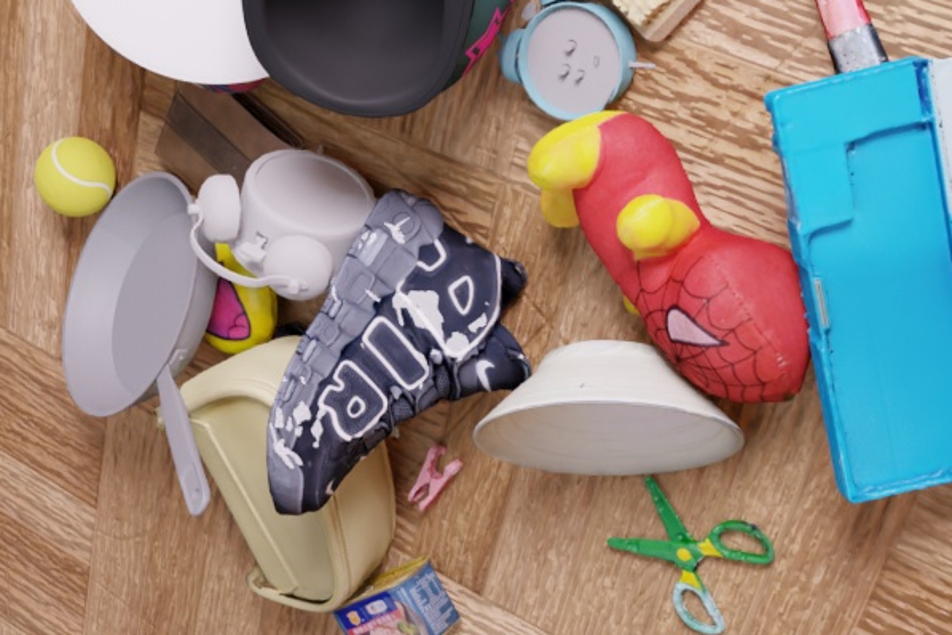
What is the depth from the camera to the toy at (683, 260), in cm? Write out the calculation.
Edges: (566, 122), (797, 394)
Real size across the line of sight: about 22.1 cm
Apparent size = sqrt((797 - 566)^2 + (394 - 122)^2) = 357 px
Focal length: about 1460 px
Depth = focal length * real size / apparent size = 1460 * 22.1 / 357 = 90.4 cm
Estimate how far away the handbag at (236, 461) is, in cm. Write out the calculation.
Edges: (253, 348), (350, 600)
Real size across the line of sight: about 21.3 cm
Apparent size = sqrt((350 - 253)^2 + (600 - 348)^2) = 270 px
Depth = focal length * real size / apparent size = 1460 * 21.3 / 270 = 115.2 cm
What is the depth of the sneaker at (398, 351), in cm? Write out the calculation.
Edges: (454, 227), (280, 514)
Real size across the line of sight: about 23.0 cm
Apparent size = sqrt((454 - 280)^2 + (514 - 227)^2) = 336 px
Depth = focal length * real size / apparent size = 1460 * 23.0 / 336 = 99.9 cm
